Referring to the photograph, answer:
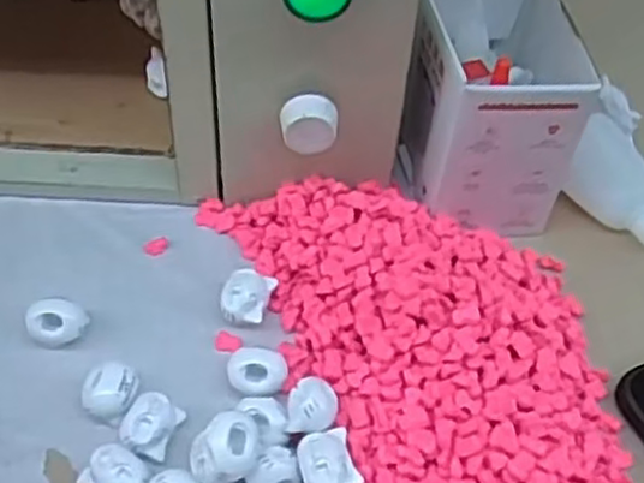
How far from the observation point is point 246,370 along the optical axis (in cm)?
37.0

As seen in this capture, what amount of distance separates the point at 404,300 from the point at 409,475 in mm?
72

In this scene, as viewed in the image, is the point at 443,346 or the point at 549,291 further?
the point at 549,291

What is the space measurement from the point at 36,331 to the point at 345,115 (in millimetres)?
171

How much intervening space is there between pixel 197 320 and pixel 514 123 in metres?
0.170

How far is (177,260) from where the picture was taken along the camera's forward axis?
1.400ft

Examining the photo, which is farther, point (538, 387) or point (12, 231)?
point (12, 231)

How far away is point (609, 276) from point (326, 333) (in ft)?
0.487

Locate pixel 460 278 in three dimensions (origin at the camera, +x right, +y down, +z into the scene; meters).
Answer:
(0.061, 0.016, 0.382)

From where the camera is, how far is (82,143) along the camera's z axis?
45.5 cm

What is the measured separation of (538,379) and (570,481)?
0.045 metres

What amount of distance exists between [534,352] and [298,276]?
0.112m

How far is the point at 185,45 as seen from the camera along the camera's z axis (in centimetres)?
37.2

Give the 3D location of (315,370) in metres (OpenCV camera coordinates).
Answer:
(-0.003, 0.056, 0.378)

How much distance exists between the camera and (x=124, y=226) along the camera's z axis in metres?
0.438

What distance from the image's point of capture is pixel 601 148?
0.466 meters

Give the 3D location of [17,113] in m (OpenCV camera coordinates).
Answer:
(-0.165, -0.069, 0.464)

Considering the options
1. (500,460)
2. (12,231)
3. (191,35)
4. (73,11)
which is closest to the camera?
(500,460)

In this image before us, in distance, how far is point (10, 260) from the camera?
0.419m

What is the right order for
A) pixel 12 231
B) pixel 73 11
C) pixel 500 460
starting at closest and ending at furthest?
pixel 500 460 < pixel 12 231 < pixel 73 11

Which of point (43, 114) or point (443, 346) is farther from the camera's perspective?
point (43, 114)

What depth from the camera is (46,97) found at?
47.5cm

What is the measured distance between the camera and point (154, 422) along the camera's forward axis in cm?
35.0
